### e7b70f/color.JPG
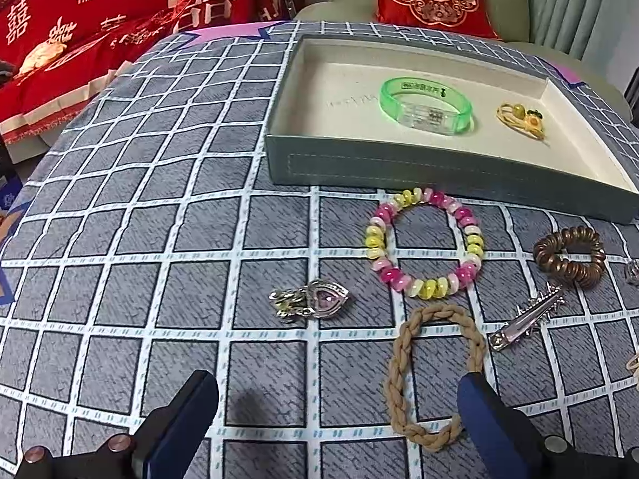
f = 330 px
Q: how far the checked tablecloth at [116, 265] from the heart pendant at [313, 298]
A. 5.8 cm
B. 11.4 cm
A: B
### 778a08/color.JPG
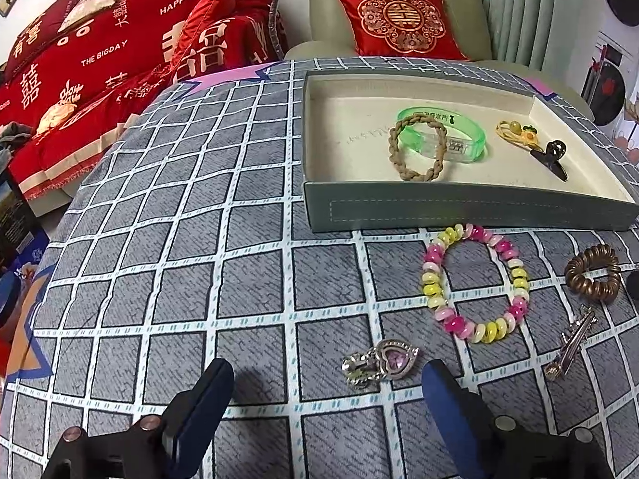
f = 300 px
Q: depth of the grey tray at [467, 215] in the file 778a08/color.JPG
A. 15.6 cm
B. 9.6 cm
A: A
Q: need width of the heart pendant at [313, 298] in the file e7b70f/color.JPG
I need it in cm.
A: 1.5 cm
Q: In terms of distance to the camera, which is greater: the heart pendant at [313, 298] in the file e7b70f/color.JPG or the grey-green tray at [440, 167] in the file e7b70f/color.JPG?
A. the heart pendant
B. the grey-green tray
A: B
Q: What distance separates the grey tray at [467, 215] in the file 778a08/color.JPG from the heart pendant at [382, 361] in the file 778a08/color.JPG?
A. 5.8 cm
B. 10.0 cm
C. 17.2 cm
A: B
